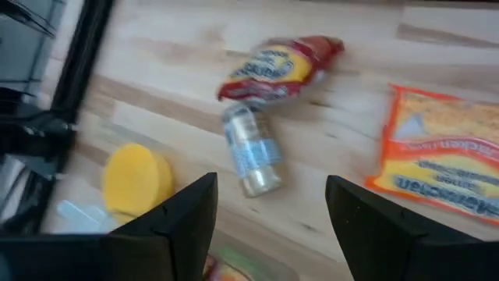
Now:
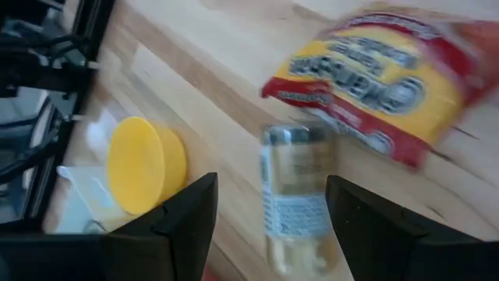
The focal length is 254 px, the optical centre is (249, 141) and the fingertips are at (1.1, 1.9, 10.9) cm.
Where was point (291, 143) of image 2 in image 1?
[241, 115]
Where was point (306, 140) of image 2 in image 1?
[249, 112]
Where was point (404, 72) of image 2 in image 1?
[285, 59]
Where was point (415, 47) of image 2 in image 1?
[287, 48]
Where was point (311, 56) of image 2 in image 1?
[242, 65]
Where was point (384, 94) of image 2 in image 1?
[279, 72]
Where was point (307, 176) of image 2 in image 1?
[255, 131]
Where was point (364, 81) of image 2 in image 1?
[269, 70]
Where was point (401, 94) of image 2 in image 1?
[286, 69]
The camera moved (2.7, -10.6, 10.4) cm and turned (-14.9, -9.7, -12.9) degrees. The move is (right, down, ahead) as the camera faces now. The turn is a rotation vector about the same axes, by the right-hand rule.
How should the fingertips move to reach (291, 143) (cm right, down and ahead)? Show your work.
In image 1: (241, 115)
Lens distortion: small
Corrected for the turn = (241, 115) rotated by (14.9, 9.7, 12.9) degrees = (299, 48)
Disparity in y = 48 - 143 = -95 px
Pixels from centre = 48 - 141 = -93 px
Depth = (focal length * move down - pixels from centre * move ahead) / disparity = (254 * (-10.6) - (-93) * 10.4) / (-95) = (-2692.4 - (-967.2)) / (-95) = -1725.2 / (-95) = 18.2 cm
Right of the camera = (x - centre x) * depth / focal length = (291 - 249) * 18.2 / 254 = 3.0 cm
Down from the camera = (y - centre y) * depth / focal length = (143 - 141) * 18.2 / 254 = 0.1 cm
Offset = (right, down, depth) - fingertips = (3.0, 0.1, 18.2) - (1.1, 1.9, 10.9) = (1.9, -1.8, 7.3) cm
Between the fingers? no
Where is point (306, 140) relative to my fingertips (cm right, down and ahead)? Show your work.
In image 1: (249, 112)
Lens distortion: small
Corrected for the turn = (249, 112) rotated by (14.9, 9.7, 12.9) degrees = (309, 47)
Disparity in y = 47 - 140 = -93 px
Pixels from centre = 47 - 141 = -94 px
Depth = (focal length * move down - pixels from centre * move ahead) / disparity = (254 * (-10.6) - (-94) * 10.4) / (-93) = (-2692.4 - (-977.6)) / (-93) = -1714.8 / (-93) = 18.4 cm
Right of the camera = (x - centre x) * depth / focal length = (306 - 249) * 18.4 / 254 = 4.1 cm
Down from the camera = (y - centre y) * depth / focal length = (140 - 141) * 18.4 / 254 = -0.1 cm
Offset = (right, down, depth) - fingertips = (4.1, -0.1, 18.4) - (1.1, 1.9, 10.9) = (3.0, -2.0, 7.5) cm
Between the fingers? no
